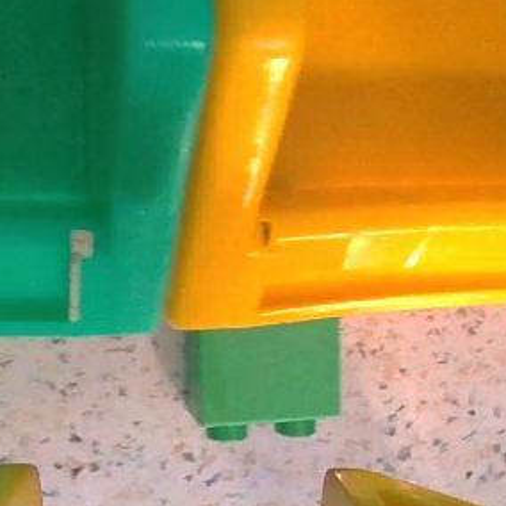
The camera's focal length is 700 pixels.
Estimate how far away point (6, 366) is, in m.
0.15
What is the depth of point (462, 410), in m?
0.17
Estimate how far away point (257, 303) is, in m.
0.12
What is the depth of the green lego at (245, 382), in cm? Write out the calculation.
Physical size ~ 3.3 cm
Endpoints: (188, 386), (339, 376)
Apparent size = sqrt((339 - 188)**2 + (386 - 376)**2) = 151 px
Depth = focal length * physical size / apparent size = 700 * 3.3 / 151 = 15.3 cm
